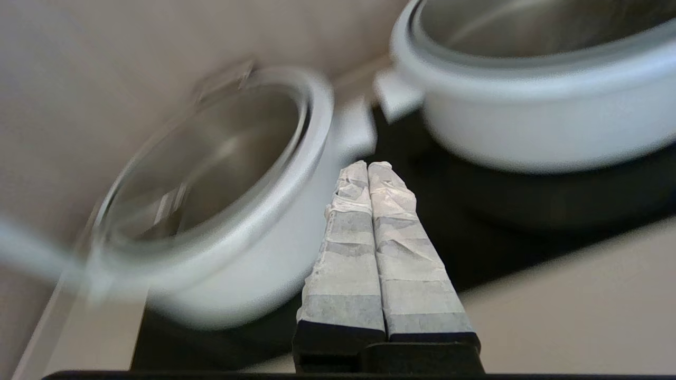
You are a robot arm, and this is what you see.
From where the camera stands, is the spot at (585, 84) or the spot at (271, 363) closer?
the spot at (585, 84)

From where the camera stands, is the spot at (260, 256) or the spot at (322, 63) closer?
the spot at (260, 256)

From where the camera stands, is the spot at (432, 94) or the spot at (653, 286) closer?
the spot at (653, 286)

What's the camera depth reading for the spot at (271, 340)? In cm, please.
roughly 34.0cm

